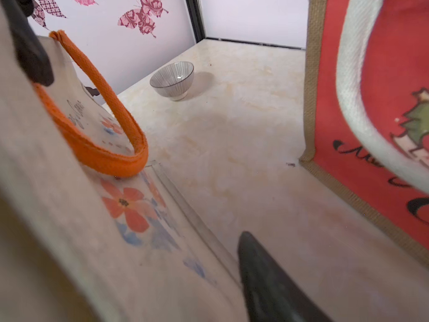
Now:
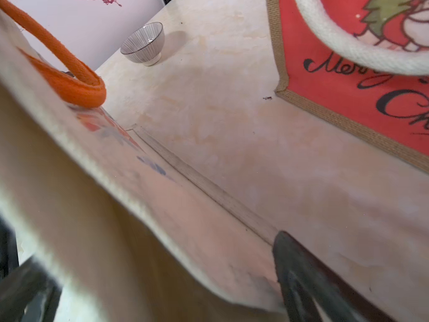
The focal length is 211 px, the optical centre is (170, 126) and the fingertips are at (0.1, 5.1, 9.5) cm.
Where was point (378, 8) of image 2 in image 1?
[419, 119]
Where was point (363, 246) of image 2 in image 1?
out of view
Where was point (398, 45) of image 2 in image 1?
out of view
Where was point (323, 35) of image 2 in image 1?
[363, 138]
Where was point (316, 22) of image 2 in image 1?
[357, 124]
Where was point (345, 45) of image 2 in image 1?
[385, 153]
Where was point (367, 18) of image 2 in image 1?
[406, 124]
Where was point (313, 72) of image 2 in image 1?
[342, 153]
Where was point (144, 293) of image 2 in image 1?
out of view
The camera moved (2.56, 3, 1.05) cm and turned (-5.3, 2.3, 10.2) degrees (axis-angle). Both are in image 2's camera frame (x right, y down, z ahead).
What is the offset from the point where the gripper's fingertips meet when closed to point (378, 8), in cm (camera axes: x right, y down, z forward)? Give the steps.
Same point in image 1: (419, 119)
Lens distortion: small, but non-square pixels can throw off triangulation
Estimated depth: about 16.4 cm
Right of the camera: about 16.2 cm
Down from the camera: about -8.5 cm
From the fingertips = (right, down, depth) - fingertips = (16.2, -8.5, 16.4) - (0.1, 5.1, 9.5) = (16.1, -13.6, 6.9) cm
Between the fingers? no
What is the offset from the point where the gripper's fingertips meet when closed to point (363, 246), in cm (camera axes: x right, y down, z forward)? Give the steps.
Same point in image 1: out of view, so can't triangulate
Estimated depth: about 17.2 cm
Right of the camera: about 15.8 cm
Down from the camera: about 9.1 cm
From the fingertips = (right, down, depth) - fingertips = (15.8, 9.1, 17.2) - (0.1, 5.1, 9.5) = (15.7, 4.0, 7.7) cm
Between the fingers? no
